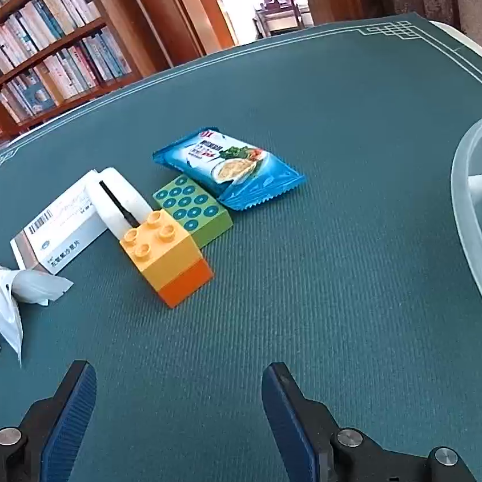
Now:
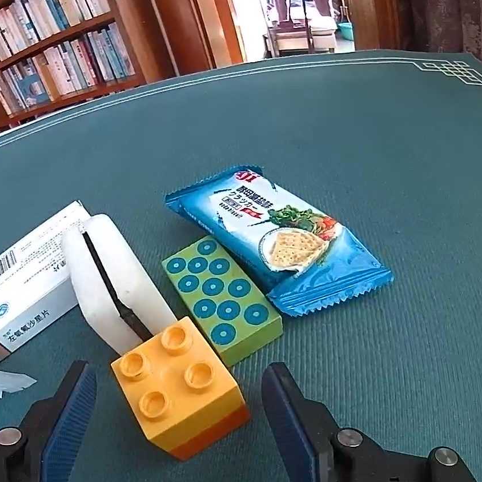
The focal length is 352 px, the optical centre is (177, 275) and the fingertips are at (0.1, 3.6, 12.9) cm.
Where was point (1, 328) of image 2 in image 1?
[46, 256]
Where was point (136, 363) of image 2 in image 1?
[133, 234]
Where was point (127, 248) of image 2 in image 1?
[129, 184]
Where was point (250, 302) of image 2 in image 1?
[207, 205]
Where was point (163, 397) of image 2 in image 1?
[148, 245]
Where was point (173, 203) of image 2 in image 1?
[158, 158]
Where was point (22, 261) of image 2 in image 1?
[57, 214]
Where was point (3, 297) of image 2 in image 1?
[45, 237]
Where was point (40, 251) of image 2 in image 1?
[69, 205]
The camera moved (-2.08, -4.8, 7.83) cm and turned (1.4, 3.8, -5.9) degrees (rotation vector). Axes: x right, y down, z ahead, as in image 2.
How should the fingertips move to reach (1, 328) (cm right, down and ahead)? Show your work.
Same point in image 1: (46, 256)
Lens distortion: too large to triangulate
Depth ≈ 17.0 cm
Right of the camera ≈ -9.3 cm
Down from the camera ≈ 2.8 cm
From the fingertips = (right, down, depth) - fingertips = (-9.3, 2.8, 17.0) - (0.1, 3.6, 12.9) = (-9.4, -0.8, 4.1) cm
Between the fingers? no
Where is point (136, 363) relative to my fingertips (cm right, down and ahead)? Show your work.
Same point in image 1: (133, 234)
Lens distortion: small
With the camera's turn undone = (133, 234) rotated by (-1.4, -3.8, 5.9) degrees = (113, 237)
Parallax in y = 237 - 363 = -126 px
Pixels from centre = 237 - 275 = -38 px
Depth = (focal length * move down - pixels from centre * move ahead) / parallax = (352 * (-4.8) - (-38) * 7.83) / (-126) = (-1689.6 - (-297.54)) / (-126) = -1392.06 / (-126) = 11.0 cm
Right of the camera = (x - centre x) * depth / focal length = (136 - 177) * 11.0 / 352 = -1.3 cm
Down from the camera = (y - centre y) * depth / focal length = (363 - 275) * 11.0 / 352 = 2.8 cm
From the fingertips = (right, down, depth) - fingertips = (-1.3, 2.8, 11.0) - (0.1, 3.6, 12.9) = (-1.4, -0.8, -1.9) cm
Between the fingers? maybe
